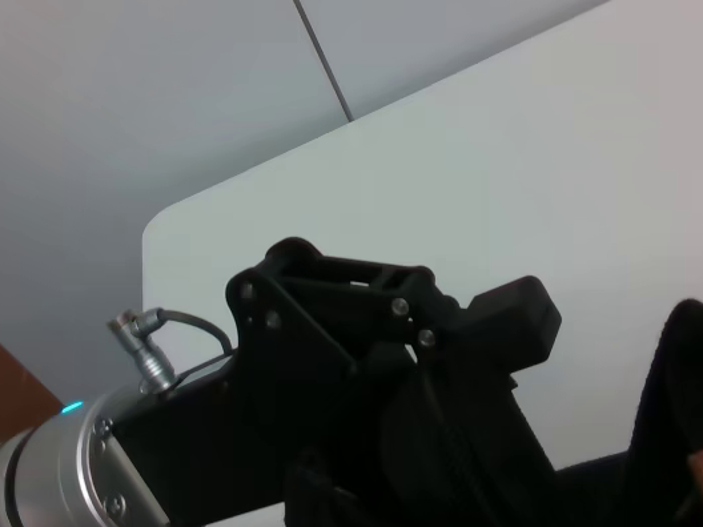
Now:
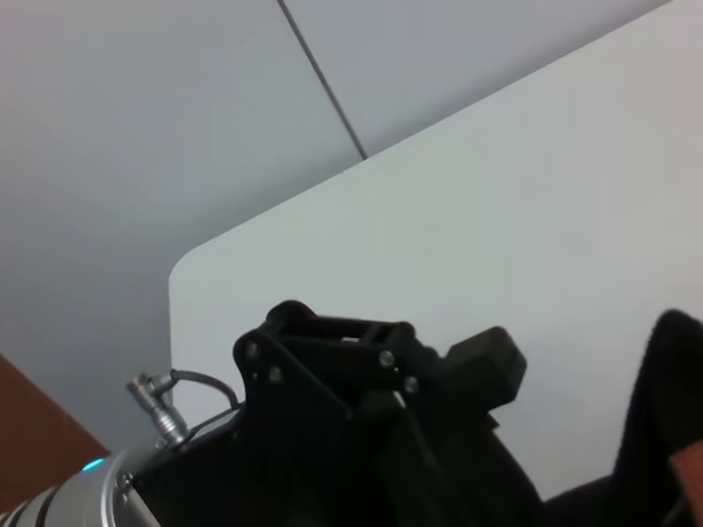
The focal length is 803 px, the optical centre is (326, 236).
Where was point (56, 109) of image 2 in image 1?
[33, 48]
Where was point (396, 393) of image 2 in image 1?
[408, 346]
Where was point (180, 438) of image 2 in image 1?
[166, 384]
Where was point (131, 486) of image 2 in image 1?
[110, 433]
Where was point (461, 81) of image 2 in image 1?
[455, 46]
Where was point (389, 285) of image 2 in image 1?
[374, 249]
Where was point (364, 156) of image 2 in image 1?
[350, 118]
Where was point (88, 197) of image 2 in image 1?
[62, 144]
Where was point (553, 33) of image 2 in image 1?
[552, 2]
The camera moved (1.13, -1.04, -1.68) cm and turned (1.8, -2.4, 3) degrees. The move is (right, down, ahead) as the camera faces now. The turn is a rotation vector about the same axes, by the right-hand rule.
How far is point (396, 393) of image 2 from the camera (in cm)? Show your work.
Same point in image 1: (408, 346)
Lens distortion: small
Without the rotation = (408, 346) rotated by (-1.8, 2.4, -3) degrees = (449, 367)
Shift in x = 449 - 396 = 53 px
Pixels from centre = 449 - 326 = 123 px
Depth = (focal length × move right - pixels from centre × move ahead) / shift = (803 × 1.13 - 123 × (-1.68)) / 53 = (907.39 - (-206.64)) / 53 = 1114.03 / 53 = 21.0 cm
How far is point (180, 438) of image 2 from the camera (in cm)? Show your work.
Same point in image 1: (166, 384)
Lens distortion: small
Without the rotation = (166, 384) rotated by (-1.8, 2.4, -3) degrees = (208, 416)
Shift in x = 208 - 180 = 28 px
Pixels from centre = 208 - 326 = -118 px
Depth = (focal length × move right - pixels from centre × move ahead) / shift = (803 × 1.13 - (-118) × (-1.68)) / 28 = (907.39 - 198.24) / 28 = 709.15 / 28 = 25.3 cm
